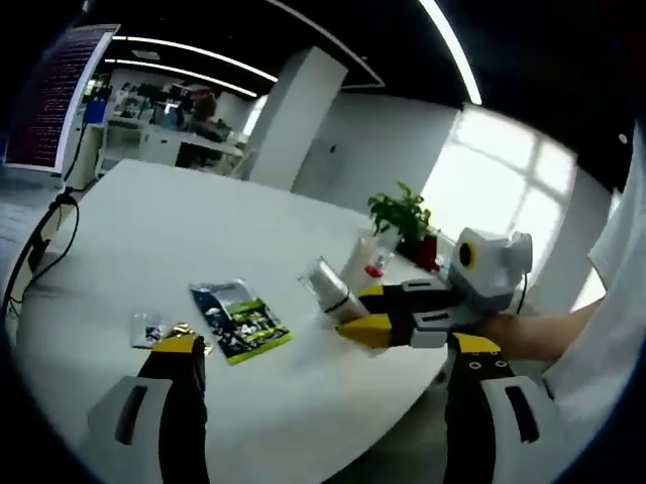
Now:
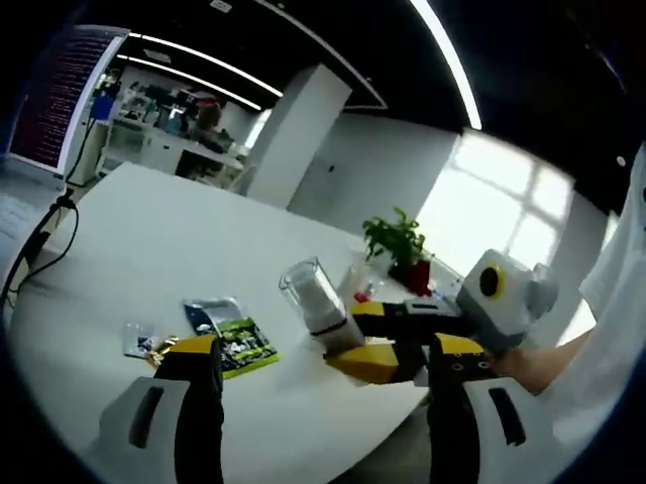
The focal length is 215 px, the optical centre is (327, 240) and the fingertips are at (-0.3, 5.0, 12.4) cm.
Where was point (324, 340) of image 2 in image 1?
[335, 315]
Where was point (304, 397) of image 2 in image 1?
[320, 375]
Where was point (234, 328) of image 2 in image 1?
[244, 309]
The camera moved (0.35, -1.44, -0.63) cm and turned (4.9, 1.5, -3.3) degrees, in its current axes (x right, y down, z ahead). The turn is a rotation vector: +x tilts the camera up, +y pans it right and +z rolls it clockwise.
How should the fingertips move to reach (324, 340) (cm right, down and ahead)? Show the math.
Match in image 1: (335, 315)
Lens distortion: too large to triangulate
Depth ≈ 13.5 cm
Right of the camera ≈ -0.2 cm
Down from the camera ≈ 6.8 cm
From the fingertips = (right, down, depth) − fingertips = (-0.2, 6.8, 13.5) − (-0.3, 5.0, 12.4) = (0.1, 1.8, 1.1) cm
Would closing now pinch that exact spot? maybe
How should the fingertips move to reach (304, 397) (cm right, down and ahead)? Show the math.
Match in image 1: (320, 375)
Lens distortion: too large to triangulate
Depth ≈ 25.9 cm
Right of the camera ≈ -3.5 cm
Down from the camera ≈ 23.8 cm
From the fingertips = (right, down, depth) − fingertips = (-3.5, 23.8, 25.9) − (-0.3, 5.0, 12.4) = (-3.2, 18.8, 13.5) cm
Would closing now pinch that exact spot? no
